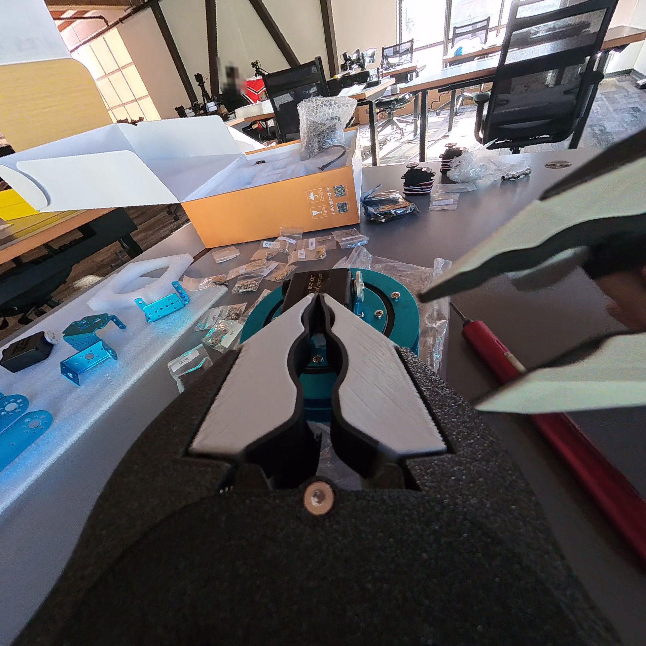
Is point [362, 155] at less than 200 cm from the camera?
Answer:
no
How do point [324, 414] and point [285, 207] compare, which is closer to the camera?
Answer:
point [324, 414]
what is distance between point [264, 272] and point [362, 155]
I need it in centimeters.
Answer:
roughly 371.1 cm
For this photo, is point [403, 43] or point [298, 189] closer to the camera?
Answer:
point [298, 189]
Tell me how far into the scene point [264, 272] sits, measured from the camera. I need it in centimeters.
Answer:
roughly 39.3 cm
